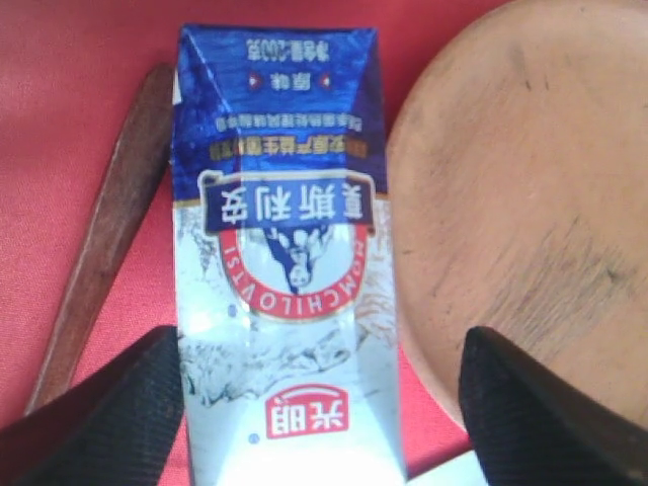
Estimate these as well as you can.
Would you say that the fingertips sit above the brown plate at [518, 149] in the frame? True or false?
False
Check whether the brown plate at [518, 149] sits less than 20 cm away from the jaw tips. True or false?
True
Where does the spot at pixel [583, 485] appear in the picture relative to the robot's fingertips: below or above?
Below
